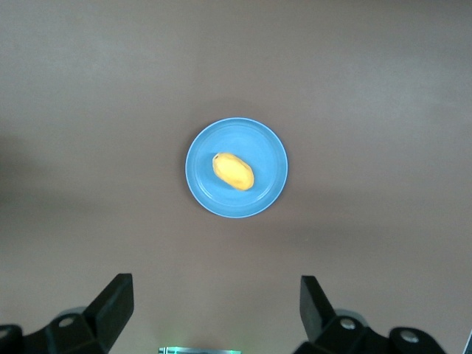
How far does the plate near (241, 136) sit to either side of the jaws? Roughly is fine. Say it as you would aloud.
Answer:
Right by two centimetres.
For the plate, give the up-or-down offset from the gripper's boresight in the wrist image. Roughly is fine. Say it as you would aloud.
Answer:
Up by nine centimetres.
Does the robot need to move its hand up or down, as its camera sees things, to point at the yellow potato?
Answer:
Up.
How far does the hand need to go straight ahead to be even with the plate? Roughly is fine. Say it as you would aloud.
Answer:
Forty-one centimetres.
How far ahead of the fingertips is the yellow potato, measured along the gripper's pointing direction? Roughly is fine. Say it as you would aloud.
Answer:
Thirty-six centimetres.
